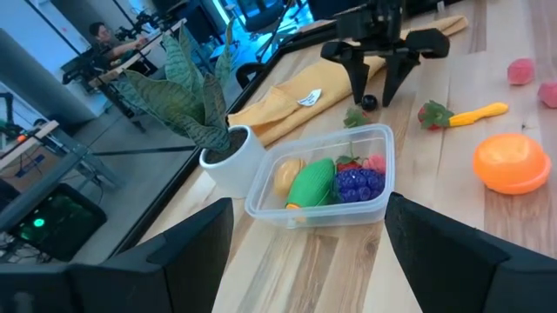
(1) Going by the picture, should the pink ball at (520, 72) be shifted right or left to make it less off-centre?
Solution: left
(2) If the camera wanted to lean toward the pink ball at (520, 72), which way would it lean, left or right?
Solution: right
